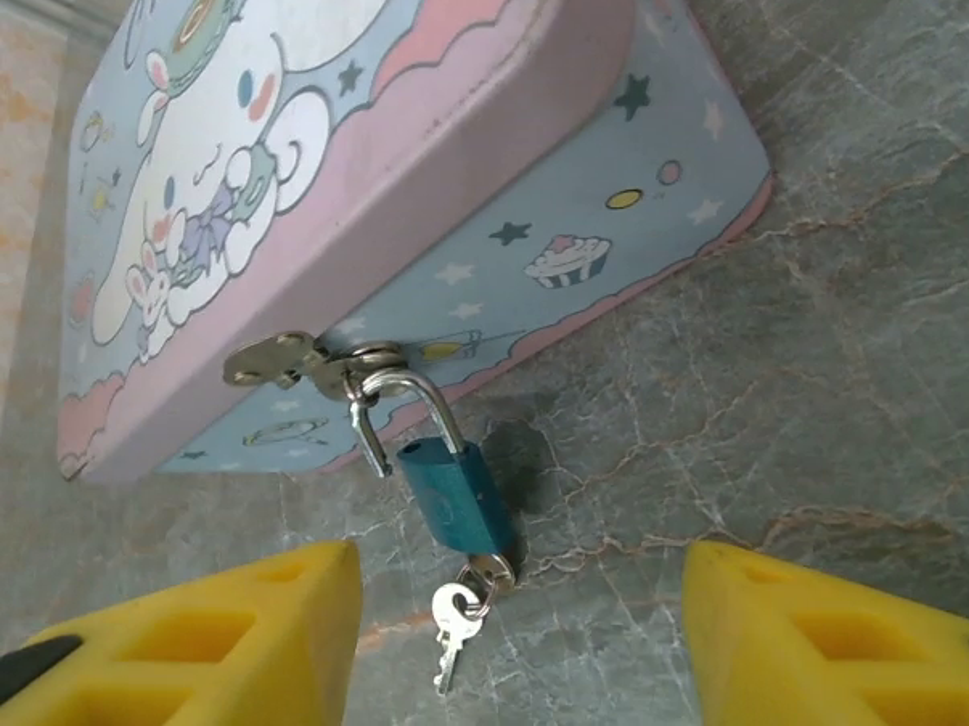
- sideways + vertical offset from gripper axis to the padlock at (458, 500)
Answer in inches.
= left 0.5, down 0.8
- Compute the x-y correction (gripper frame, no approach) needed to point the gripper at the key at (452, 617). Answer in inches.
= left 0.7, down 2.4
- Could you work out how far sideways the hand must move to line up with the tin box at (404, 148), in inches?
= left 0.6
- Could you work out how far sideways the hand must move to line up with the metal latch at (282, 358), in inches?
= left 1.8
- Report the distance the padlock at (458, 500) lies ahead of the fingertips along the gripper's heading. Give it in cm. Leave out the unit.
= 3.9
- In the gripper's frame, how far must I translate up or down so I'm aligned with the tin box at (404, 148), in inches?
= up 2.3
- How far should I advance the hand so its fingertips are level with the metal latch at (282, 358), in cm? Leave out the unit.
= 3.5
